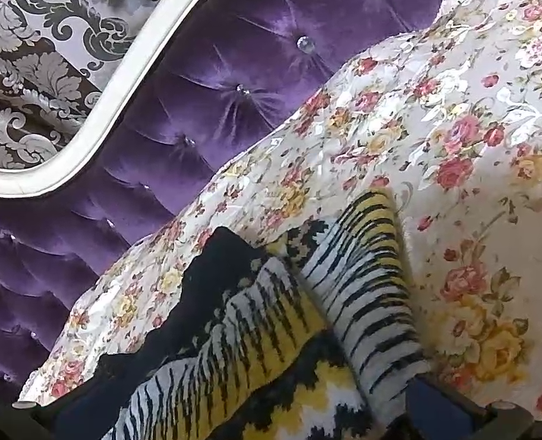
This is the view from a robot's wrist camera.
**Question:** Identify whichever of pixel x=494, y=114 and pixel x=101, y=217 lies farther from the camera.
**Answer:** Pixel x=101, y=217

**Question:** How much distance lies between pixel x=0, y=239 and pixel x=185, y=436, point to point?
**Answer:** 22.1 inches

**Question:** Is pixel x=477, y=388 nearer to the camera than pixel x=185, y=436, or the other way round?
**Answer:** Pixel x=477, y=388

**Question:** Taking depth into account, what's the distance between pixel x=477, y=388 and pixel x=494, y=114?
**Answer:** 6.1 inches

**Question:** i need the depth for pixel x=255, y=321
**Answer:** 9.3 inches

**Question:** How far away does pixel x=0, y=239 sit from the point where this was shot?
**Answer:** 24.3 inches

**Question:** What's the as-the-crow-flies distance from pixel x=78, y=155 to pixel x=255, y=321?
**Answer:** 17.4 inches

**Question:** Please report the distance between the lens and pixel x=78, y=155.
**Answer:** 22.3 inches

